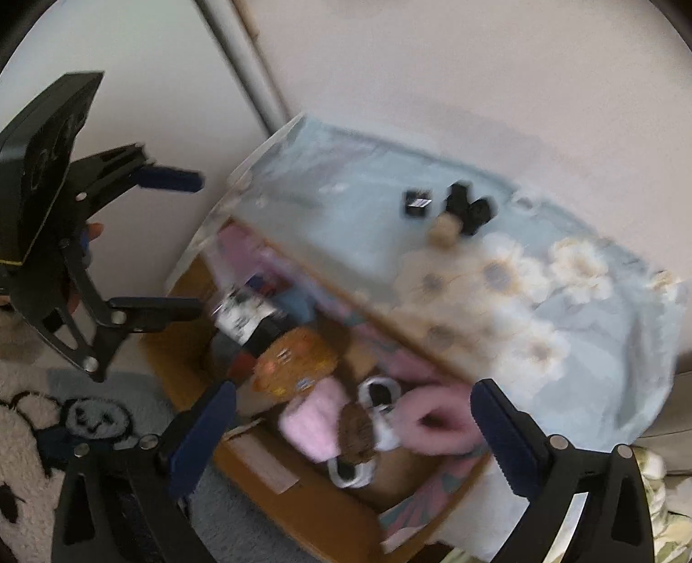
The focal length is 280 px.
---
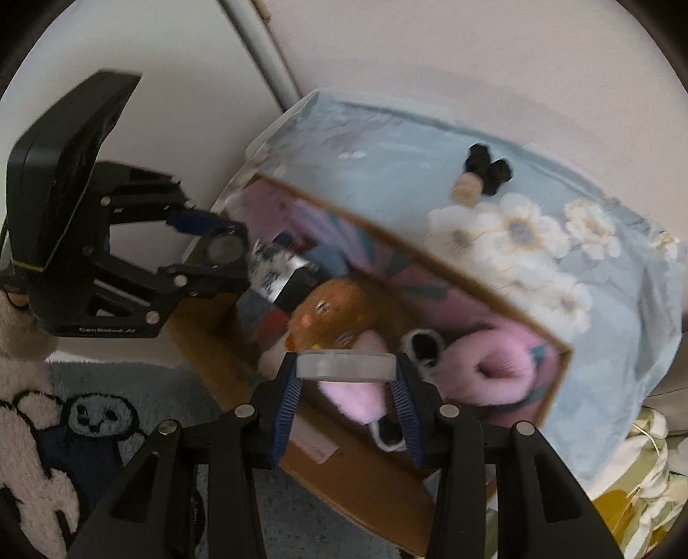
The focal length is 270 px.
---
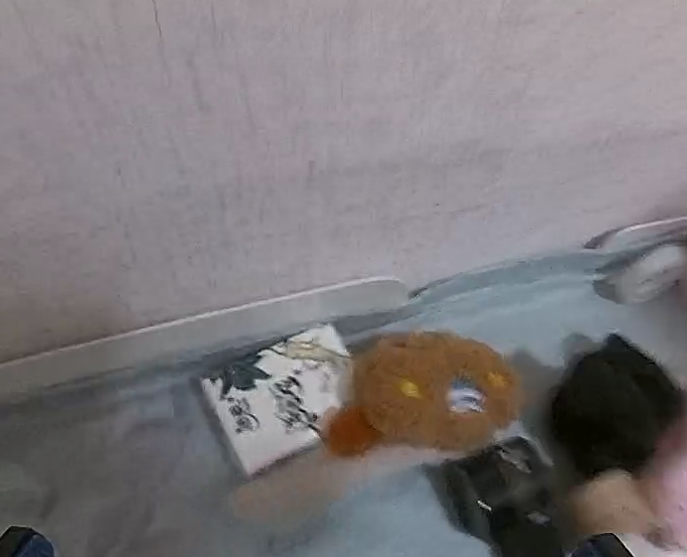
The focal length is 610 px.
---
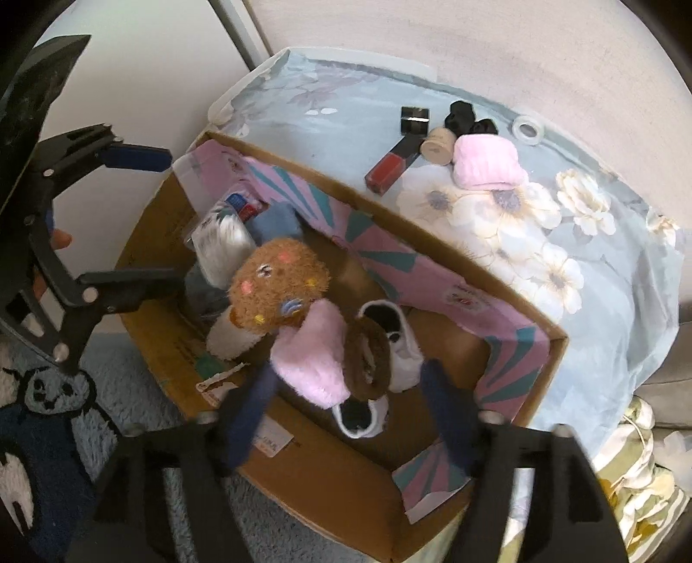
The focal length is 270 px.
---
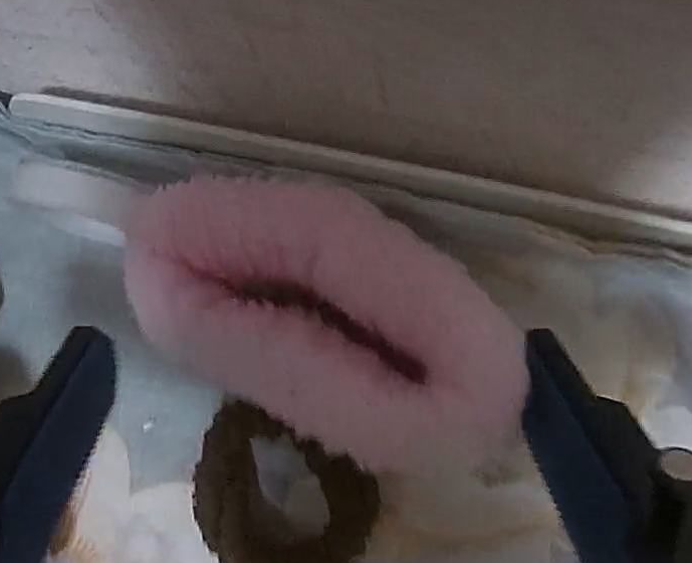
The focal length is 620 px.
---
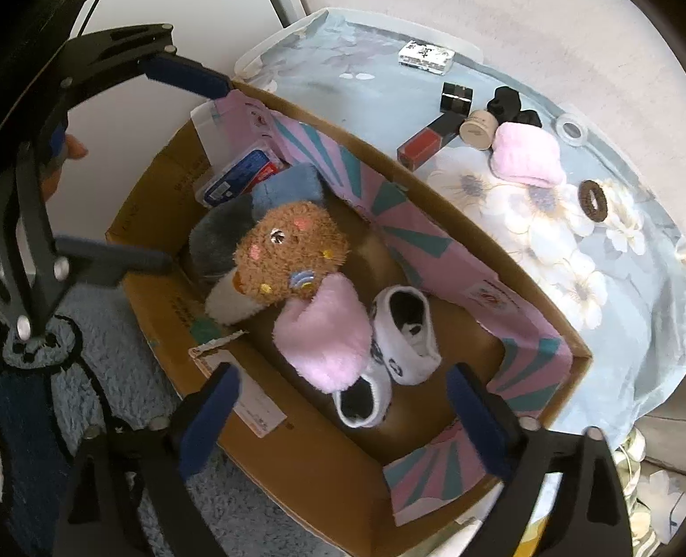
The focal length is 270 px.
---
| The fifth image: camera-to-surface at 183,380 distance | 14 cm |
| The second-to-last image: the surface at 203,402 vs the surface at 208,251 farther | the surface at 203,402 |
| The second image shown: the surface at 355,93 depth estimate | 37 cm |
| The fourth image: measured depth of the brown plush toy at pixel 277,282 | 17 cm |
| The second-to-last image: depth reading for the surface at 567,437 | 9 cm |
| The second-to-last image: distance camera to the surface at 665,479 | 7 cm |
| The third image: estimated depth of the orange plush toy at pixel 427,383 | 23 cm |
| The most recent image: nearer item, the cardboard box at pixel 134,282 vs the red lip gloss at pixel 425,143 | the cardboard box |
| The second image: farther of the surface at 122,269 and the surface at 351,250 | the surface at 351,250 |
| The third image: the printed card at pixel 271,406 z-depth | 27 cm |
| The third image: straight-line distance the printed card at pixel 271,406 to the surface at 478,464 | 10 cm |
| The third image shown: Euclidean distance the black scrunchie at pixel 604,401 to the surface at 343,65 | 17 cm |
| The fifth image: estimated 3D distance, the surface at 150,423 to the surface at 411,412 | 7 cm |
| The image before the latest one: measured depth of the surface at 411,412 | 10 cm |
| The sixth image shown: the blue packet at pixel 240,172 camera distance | 23 cm |
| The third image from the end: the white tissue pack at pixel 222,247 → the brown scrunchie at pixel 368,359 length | 15 cm |
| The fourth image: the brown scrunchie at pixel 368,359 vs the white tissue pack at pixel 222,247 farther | the white tissue pack |
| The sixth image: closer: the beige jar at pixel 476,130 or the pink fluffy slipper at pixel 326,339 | the pink fluffy slipper |
